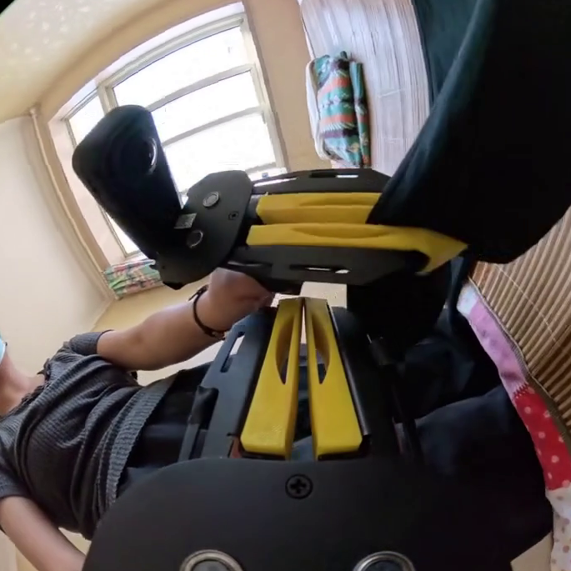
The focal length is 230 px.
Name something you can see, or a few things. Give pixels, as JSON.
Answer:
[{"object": "pants", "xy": [515, 107]}, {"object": "person", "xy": [65, 432]}, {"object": "window", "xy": [182, 115]}, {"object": "patchwork quilt", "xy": [557, 432]}]

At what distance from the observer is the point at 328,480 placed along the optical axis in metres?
0.04

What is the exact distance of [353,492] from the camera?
38 mm

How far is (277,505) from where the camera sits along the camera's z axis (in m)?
0.04

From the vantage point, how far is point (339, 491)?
3.8 cm
